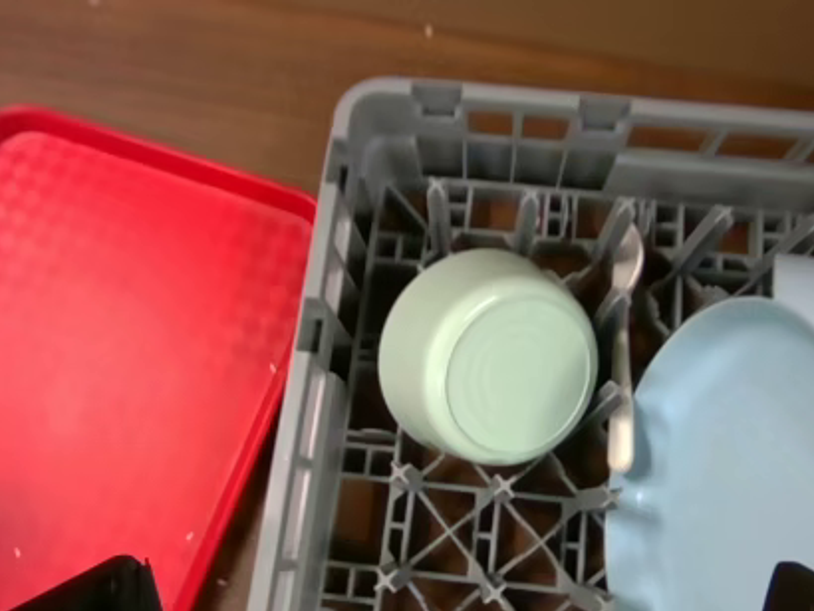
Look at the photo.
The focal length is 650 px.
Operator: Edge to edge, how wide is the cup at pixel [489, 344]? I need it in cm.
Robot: ~11.2 cm
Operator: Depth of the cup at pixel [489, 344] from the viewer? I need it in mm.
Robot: ~313 mm
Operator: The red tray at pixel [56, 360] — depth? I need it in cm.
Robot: ~43.2 cm
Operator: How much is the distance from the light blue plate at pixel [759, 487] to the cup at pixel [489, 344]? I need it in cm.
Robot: ~13.9 cm
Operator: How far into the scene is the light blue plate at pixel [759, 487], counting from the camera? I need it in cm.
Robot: ~29.0 cm
